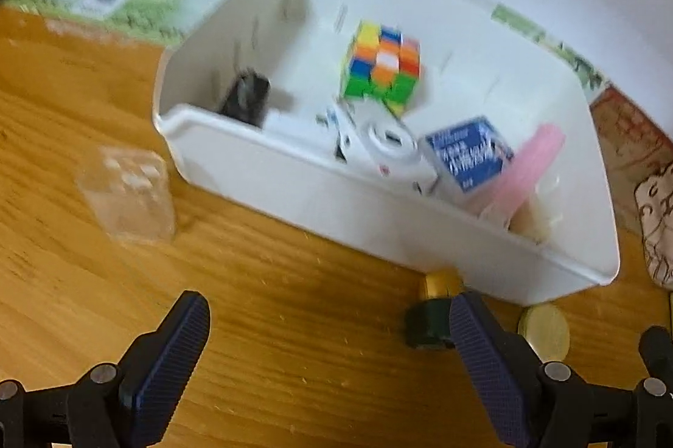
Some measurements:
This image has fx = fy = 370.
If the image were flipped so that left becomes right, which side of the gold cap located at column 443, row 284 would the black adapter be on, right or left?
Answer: Right
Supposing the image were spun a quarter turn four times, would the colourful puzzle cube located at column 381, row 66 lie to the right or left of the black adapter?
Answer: Right
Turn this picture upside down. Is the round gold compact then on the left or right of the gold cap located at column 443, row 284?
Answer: Left
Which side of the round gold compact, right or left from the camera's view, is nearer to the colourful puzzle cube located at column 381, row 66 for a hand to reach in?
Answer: Left
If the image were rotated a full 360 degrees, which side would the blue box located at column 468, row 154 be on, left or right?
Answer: Right
